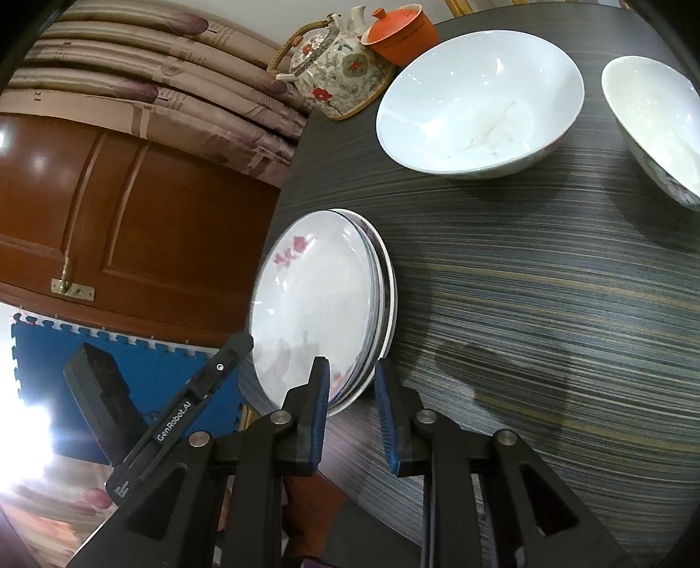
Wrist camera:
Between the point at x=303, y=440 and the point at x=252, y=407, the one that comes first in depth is the point at x=303, y=440.
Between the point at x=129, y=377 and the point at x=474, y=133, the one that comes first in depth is the point at x=474, y=133.
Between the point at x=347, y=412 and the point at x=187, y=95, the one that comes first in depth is the point at x=347, y=412.
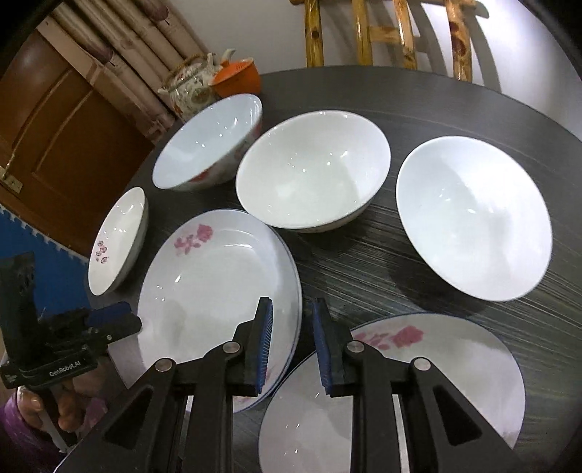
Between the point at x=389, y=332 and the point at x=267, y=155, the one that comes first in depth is the point at x=389, y=332.
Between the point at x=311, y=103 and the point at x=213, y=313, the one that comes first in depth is the point at x=213, y=313.
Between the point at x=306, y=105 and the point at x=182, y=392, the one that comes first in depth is the point at x=182, y=392.
